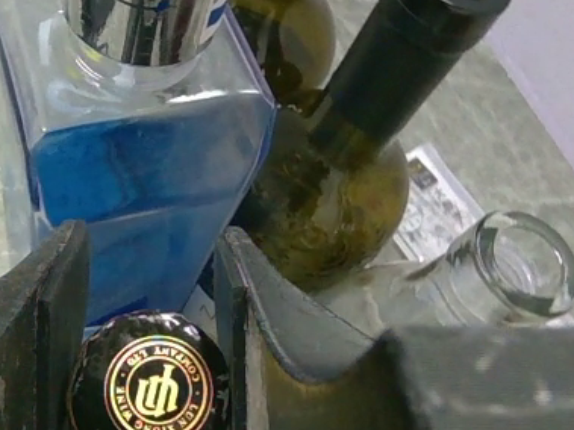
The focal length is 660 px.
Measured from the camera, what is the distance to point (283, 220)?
238 millimetres

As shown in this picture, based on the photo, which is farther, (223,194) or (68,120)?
(223,194)

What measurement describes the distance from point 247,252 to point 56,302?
0.121ft

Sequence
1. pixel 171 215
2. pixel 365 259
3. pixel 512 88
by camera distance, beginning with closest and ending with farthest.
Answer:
1. pixel 171 215
2. pixel 365 259
3. pixel 512 88

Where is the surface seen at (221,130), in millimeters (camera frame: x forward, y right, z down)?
(154, -16, -20)

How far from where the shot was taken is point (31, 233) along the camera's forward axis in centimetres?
16.8

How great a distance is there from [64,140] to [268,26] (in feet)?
0.47

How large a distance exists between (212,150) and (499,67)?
508 mm

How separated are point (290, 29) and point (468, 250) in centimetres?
12.3

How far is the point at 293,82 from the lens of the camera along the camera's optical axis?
0.896 ft

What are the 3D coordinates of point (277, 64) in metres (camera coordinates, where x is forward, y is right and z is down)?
(0.266, -0.004, -0.061)

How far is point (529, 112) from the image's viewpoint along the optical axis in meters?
0.59

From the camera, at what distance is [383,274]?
233 millimetres

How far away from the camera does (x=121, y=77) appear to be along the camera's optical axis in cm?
13.3

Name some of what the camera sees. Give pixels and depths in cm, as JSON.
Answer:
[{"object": "blue bottle", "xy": [134, 133], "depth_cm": 14.2}]

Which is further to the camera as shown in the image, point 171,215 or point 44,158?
point 171,215

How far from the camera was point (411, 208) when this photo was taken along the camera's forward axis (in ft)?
1.64

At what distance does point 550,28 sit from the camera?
57.1 cm
